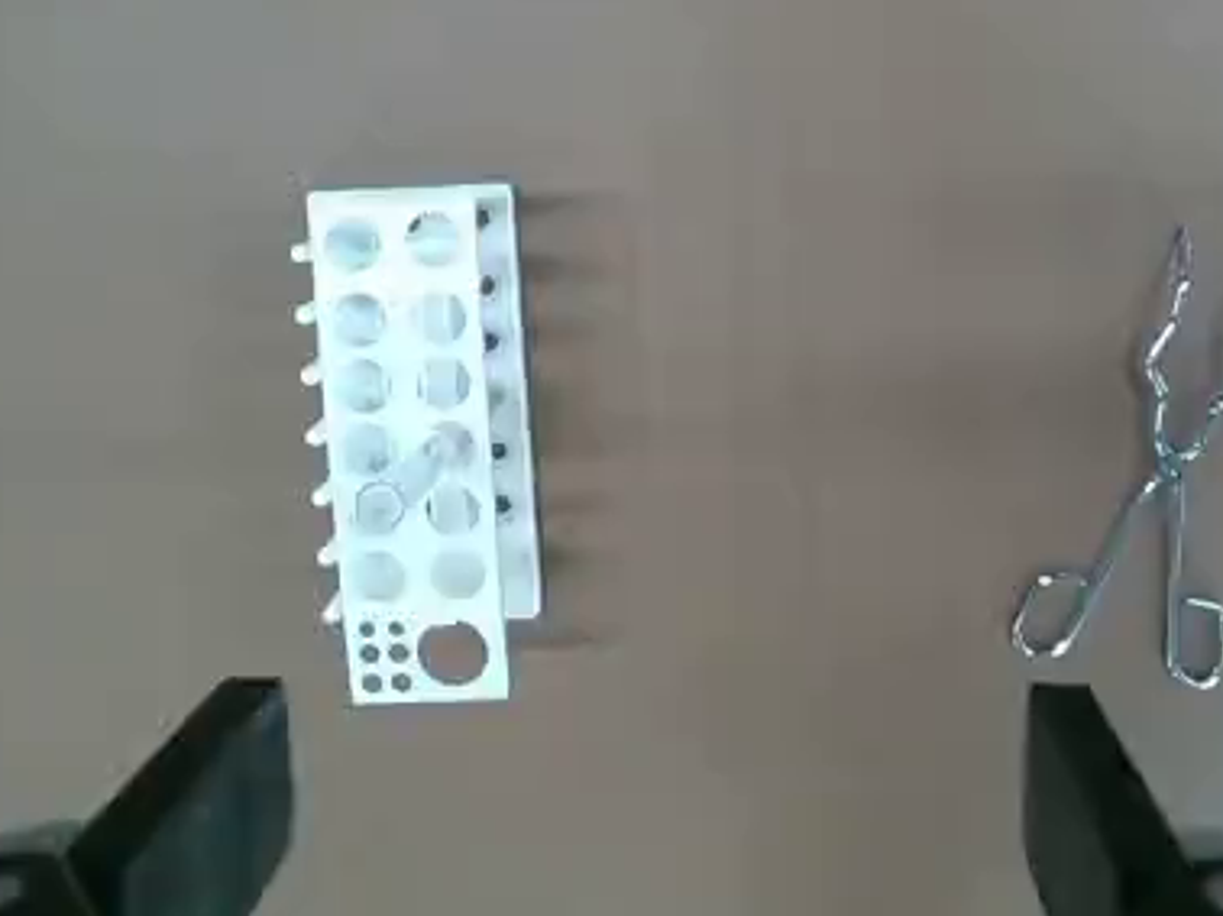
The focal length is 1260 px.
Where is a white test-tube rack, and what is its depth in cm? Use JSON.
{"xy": [422, 438], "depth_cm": 53.5}
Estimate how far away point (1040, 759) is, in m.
0.131
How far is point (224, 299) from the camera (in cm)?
62.3
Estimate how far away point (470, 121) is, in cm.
60.9
